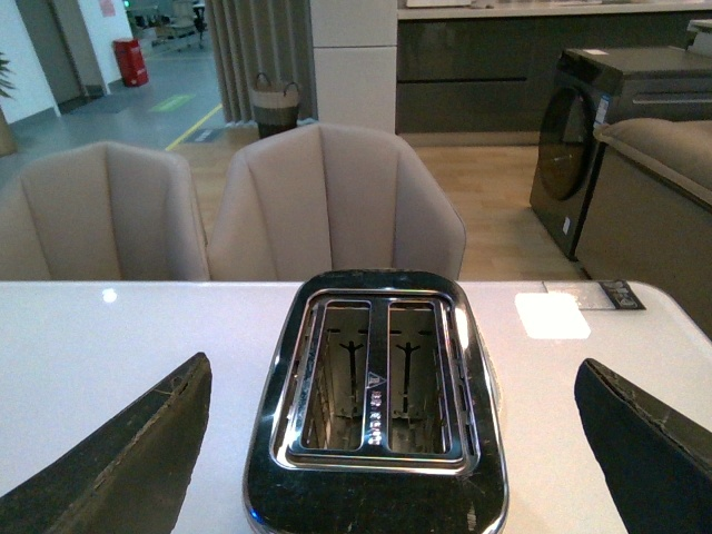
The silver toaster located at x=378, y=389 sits 11.5 inches from the camera.
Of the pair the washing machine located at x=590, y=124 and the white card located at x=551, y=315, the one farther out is the washing machine.
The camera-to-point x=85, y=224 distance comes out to 34.4 inches.
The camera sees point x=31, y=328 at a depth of 26.0 inches.
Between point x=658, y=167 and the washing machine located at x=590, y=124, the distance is 21.1 inches.
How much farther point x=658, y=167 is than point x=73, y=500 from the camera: 54.5 inches.
